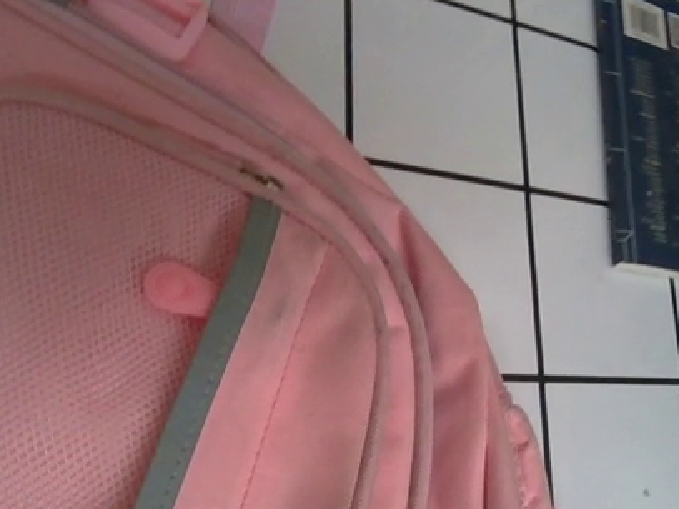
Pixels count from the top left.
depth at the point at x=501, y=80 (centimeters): 36
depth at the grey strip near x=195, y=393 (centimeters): 19
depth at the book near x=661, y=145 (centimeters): 38
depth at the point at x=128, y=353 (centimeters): 18
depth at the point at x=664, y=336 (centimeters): 35
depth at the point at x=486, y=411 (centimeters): 23
